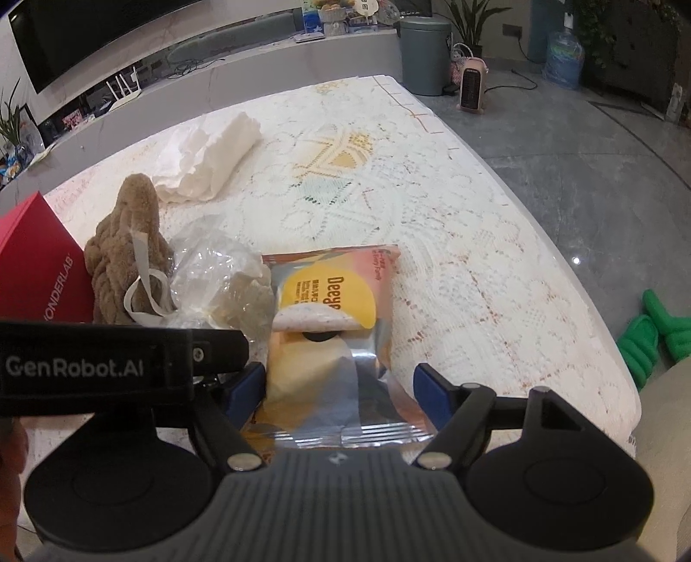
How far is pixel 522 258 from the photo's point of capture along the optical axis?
0.648 ft

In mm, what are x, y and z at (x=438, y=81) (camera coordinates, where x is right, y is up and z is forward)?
(431, 942, 1185)

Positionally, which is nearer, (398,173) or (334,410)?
(334,410)

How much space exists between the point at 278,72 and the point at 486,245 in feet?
4.808

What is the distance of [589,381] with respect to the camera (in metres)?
0.142

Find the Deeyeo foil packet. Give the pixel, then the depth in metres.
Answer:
(333,337), 0.128 metres

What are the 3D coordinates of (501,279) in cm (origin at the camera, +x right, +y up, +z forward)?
(10.2, 0.8, 19.1)

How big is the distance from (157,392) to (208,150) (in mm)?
241

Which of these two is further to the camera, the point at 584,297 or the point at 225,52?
the point at 225,52

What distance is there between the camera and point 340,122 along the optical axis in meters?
0.332

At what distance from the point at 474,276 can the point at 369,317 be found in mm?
96

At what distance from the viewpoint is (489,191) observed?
24.1 cm

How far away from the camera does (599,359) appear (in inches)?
5.83

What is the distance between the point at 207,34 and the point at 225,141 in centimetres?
158.0

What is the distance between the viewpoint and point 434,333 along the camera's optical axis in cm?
17.6

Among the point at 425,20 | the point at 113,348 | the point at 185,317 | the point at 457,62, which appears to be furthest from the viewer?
the point at 457,62

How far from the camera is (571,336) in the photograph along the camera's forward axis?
0.526 ft

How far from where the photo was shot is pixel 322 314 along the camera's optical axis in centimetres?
12.8
